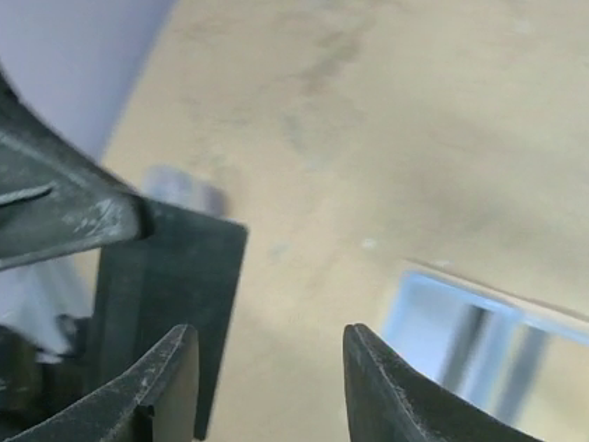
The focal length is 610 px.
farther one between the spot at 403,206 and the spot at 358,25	spot at 358,25
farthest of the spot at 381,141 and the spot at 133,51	spot at 133,51
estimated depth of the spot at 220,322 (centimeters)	20.7
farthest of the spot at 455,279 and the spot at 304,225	spot at 304,225
